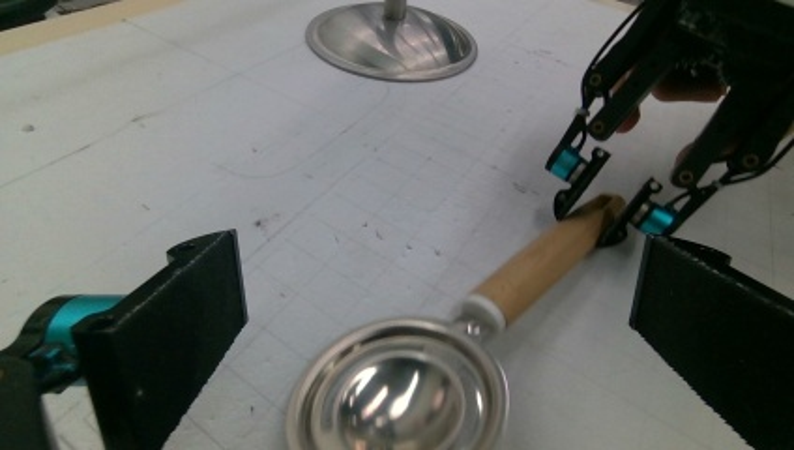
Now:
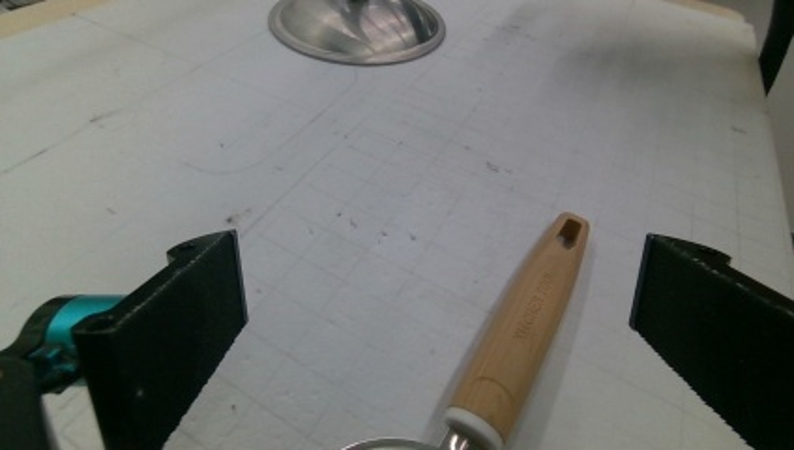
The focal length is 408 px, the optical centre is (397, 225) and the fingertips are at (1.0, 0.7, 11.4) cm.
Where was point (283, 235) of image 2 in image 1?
[310, 241]
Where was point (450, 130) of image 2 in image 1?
[478, 149]
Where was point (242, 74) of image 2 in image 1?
[278, 83]
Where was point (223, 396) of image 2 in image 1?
[243, 397]
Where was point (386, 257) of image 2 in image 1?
[410, 270]
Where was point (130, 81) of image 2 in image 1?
[171, 85]
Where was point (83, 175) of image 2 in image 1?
[122, 171]
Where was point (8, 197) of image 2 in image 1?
[52, 189]
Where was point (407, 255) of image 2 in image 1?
[430, 270]
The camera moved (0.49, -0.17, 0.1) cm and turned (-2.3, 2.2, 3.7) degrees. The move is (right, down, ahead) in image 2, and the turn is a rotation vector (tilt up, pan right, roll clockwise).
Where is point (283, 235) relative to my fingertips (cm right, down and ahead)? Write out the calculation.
Match in image 1: (310, 241)
Lens distortion: small, but the point shifts too little to triangulate reliably
Depth ≈ 19.2 cm
Right of the camera = (x - centre x) × depth / focal length = (283 - 397) × 19.2 / 408 = -5.4 cm
Down from the camera = (y - centre y) × depth / focal length = (235 - 225) × 19.2 / 408 = 0.5 cm
Offset = (right, down, depth) - fingertips = (-5.4, 0.5, 19.2) - (1.0, 0.7, 11.4) = (-6.4, -0.2, 7.8) cm
If I closed now, would that point be between the fingertips? no
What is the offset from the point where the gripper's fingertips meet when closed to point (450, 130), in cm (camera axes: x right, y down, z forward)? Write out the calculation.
Match in image 1: (478, 149)
Lens distortion: small
Corrected for the turn = (478, 149) rotated by (2.3, -2.2, -3.7) degrees = (457, 128)
Parallax in x = 457 - 450 = 7 px, too small to triangulate
Depth ≈ 26.0 cm
Right of the camera = (x - centre x) × depth / focal length = (450 - 397) × 26.0 / 408 = 3.4 cm
Down from the camera = (y - centre y) × depth / focal length = (130 - 225) × 26.0 / 408 = -6.1 cm
Offset = (right, down, depth) - fingertips = (3.4, -6.1, 26.0) - (1.0, 0.7, 11.4) = (2.4, -6.8, 14.6) cm
If I closed now, would that point be between the fingertips? no
